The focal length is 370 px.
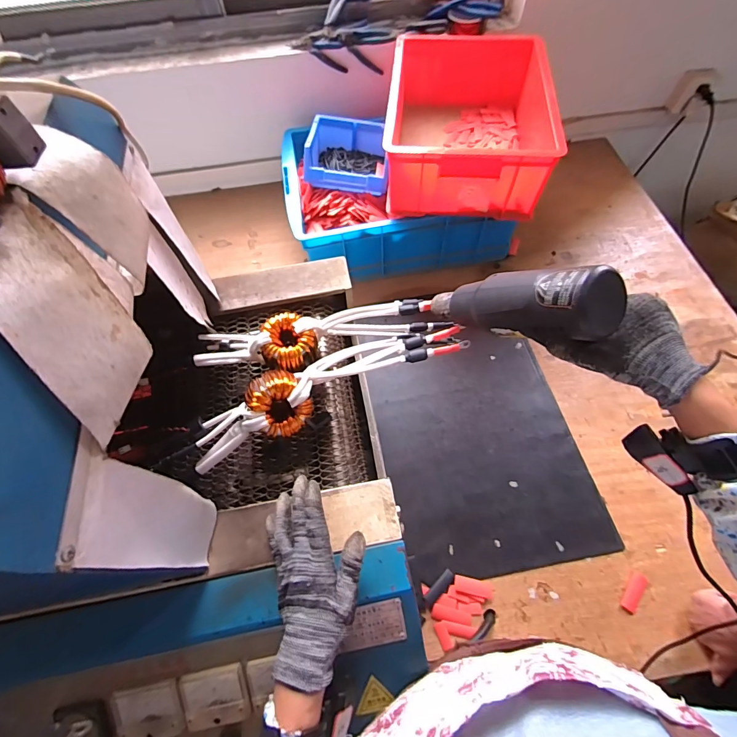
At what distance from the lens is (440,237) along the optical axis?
82.3 cm

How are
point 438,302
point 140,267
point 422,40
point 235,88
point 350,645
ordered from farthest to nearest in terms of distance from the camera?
1. point 235,88
2. point 422,40
3. point 438,302
4. point 350,645
5. point 140,267

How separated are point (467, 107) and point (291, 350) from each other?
2.668ft

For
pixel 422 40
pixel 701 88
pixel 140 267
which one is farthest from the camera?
pixel 701 88

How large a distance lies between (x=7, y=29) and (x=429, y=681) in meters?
1.320

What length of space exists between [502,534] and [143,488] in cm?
55.2

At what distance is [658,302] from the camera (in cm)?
34.1

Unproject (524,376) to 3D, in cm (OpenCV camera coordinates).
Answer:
(31.9, 1.7, 76.5)

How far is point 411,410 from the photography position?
0.738 metres

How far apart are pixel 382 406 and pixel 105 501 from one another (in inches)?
20.35

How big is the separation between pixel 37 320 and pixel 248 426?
24.9cm

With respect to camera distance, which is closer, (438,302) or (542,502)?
(438,302)

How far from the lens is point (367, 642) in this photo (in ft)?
1.325

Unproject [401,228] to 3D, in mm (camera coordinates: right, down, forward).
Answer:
(69, -295, 790)

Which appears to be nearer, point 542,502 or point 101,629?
point 101,629

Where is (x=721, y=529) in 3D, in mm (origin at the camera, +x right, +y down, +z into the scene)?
(313, 143, 332)

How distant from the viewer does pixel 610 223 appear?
98.4 centimetres

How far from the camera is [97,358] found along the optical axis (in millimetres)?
271

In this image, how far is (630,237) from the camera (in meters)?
0.955

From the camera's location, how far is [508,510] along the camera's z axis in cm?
64.9

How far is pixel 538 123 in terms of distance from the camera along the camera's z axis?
719 mm

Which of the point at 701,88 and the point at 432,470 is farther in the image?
the point at 701,88

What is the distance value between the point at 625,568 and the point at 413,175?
0.757m
